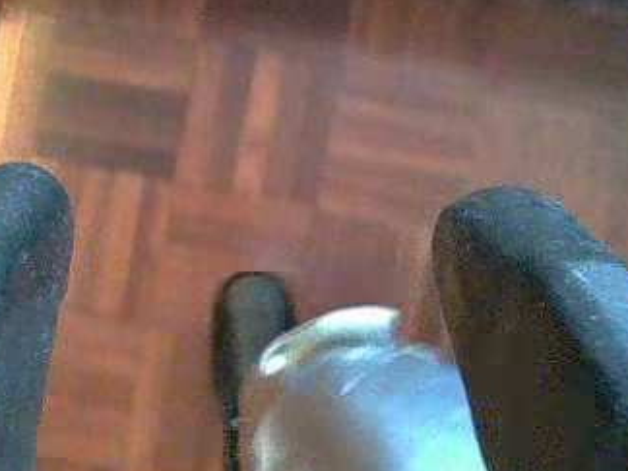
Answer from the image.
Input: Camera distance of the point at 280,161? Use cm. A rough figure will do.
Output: 70cm
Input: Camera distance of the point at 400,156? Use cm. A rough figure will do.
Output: 71cm
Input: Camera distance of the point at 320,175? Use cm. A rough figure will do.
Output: 70cm
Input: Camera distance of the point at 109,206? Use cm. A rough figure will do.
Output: 68cm
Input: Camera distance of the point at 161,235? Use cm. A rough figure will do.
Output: 69cm
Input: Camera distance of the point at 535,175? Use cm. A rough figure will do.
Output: 73cm
